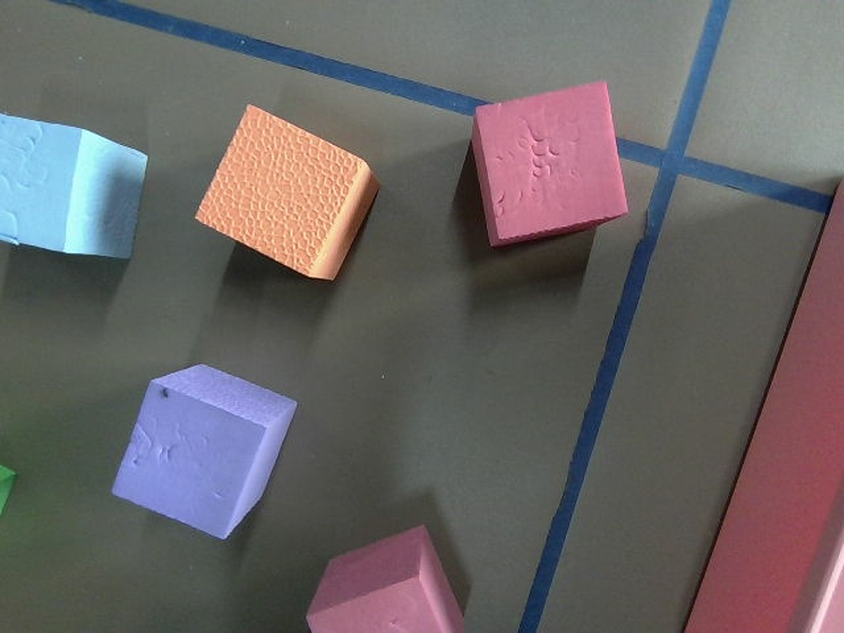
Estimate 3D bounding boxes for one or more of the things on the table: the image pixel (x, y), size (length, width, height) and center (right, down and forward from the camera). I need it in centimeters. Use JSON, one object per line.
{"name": "orange foam block", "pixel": [280, 190], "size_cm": [6.6, 5.9, 5.9], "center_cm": [-6.2, -5.9, 31.1]}
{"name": "purple foam block", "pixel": [203, 449], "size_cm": [6.3, 6.3, 5.9], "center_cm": [-10.7, 6.6, 32.0]}

